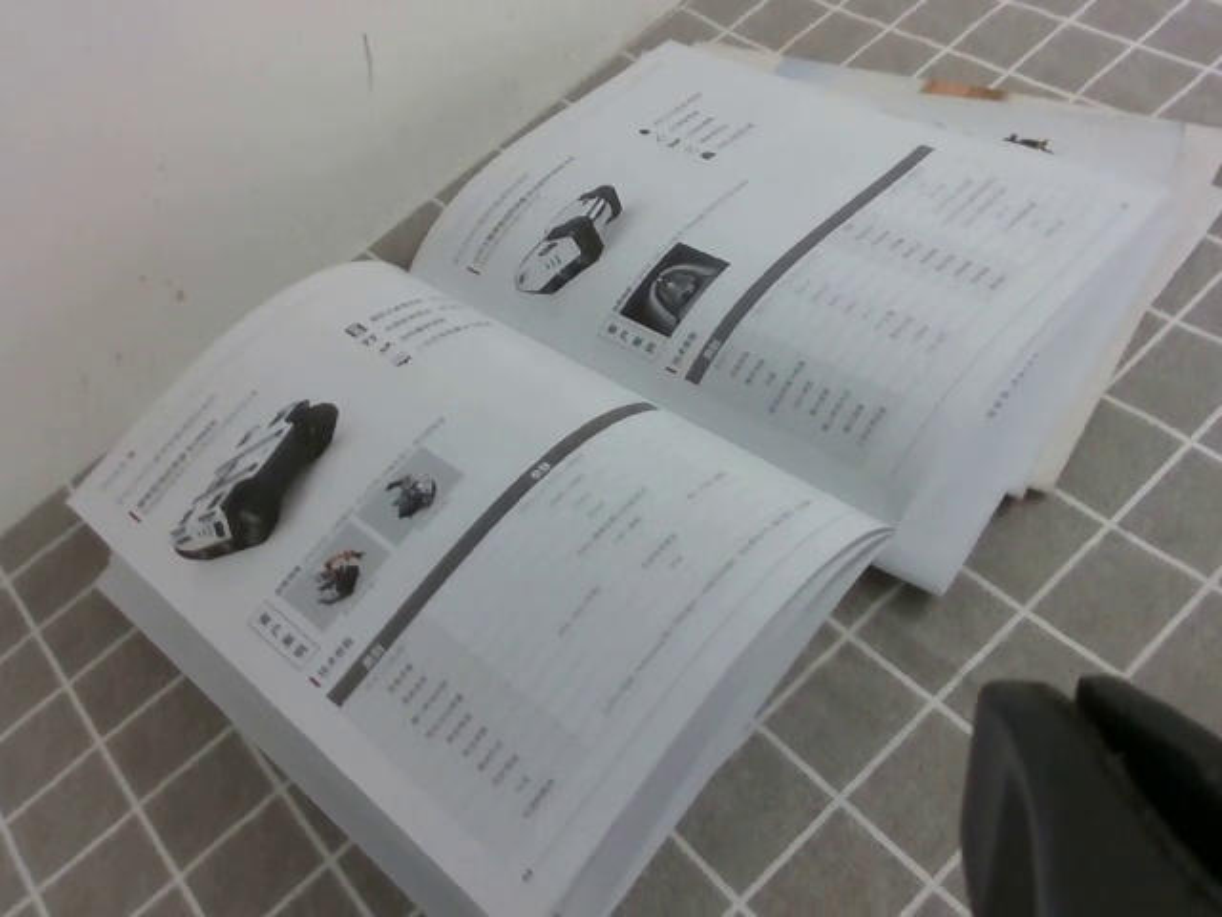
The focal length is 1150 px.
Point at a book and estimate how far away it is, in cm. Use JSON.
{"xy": [493, 520], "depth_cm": 44.3}
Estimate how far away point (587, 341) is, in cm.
55.2
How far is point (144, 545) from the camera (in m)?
0.49
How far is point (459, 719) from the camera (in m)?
0.40
